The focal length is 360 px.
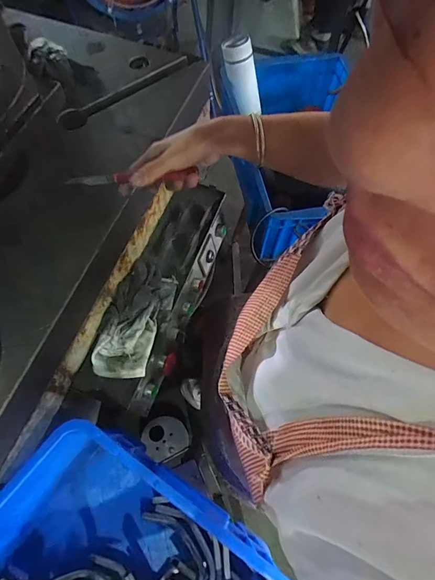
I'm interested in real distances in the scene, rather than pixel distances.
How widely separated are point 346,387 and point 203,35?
4.495ft

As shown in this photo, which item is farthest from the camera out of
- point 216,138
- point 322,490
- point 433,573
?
point 216,138

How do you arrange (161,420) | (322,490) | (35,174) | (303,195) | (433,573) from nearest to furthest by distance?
(433,573)
(322,490)
(35,174)
(303,195)
(161,420)

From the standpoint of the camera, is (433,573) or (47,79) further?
(47,79)

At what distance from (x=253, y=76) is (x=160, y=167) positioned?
1.741 ft

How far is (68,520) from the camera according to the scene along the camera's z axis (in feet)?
1.844

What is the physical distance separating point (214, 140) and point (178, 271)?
269 millimetres

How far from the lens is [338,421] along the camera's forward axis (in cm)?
18.3

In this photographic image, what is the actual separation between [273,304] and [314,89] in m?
0.806

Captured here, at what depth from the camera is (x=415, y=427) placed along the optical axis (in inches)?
5.80

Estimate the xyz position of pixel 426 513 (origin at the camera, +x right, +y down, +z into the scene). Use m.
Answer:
(0.080, 0.085, 0.135)

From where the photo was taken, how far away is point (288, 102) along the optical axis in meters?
0.880

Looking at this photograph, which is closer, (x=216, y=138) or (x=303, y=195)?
(x=216, y=138)

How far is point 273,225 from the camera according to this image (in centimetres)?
68.2

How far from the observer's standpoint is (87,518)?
1.840 ft

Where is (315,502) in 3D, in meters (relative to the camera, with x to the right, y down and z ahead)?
(0.048, 0.103, 0.173)

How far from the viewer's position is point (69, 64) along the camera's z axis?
1.897 ft

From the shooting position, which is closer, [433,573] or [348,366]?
[433,573]

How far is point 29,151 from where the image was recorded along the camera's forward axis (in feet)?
1.625

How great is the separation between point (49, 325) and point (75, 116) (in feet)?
1.071

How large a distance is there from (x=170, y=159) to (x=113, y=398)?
34.5 cm

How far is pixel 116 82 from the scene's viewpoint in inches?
25.38

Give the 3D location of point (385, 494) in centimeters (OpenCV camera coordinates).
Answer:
(7.1, 8.7, 15.1)
